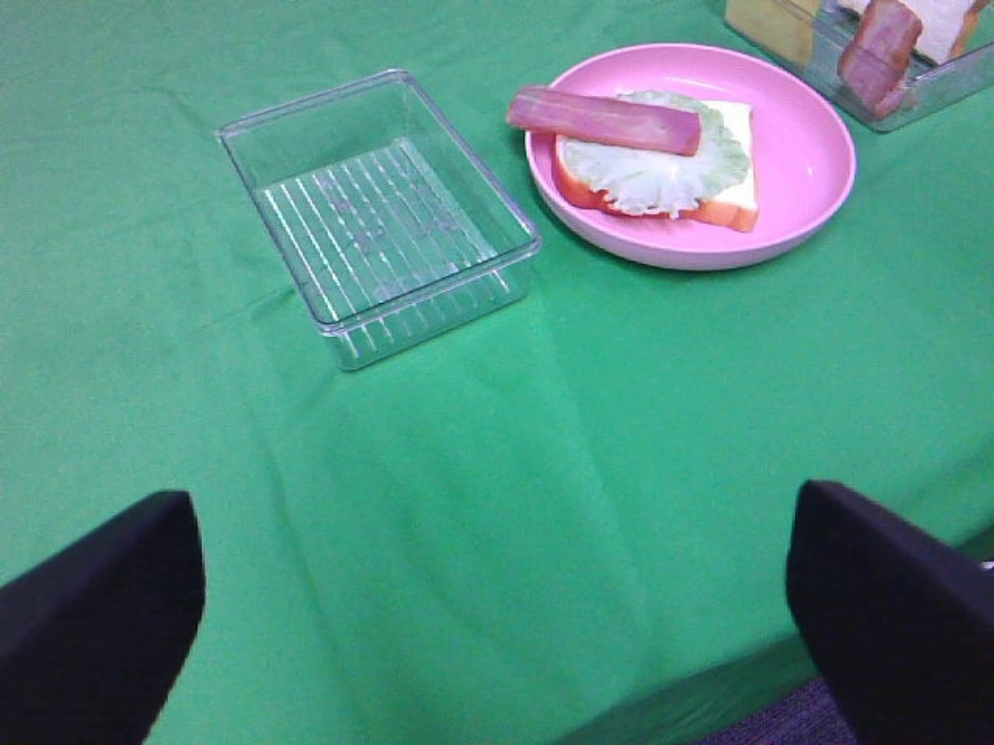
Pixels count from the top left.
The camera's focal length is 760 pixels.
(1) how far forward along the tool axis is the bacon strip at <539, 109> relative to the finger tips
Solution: 43.2cm
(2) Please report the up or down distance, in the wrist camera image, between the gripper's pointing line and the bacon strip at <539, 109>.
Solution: up: 3.4cm
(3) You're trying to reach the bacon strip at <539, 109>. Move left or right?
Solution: right
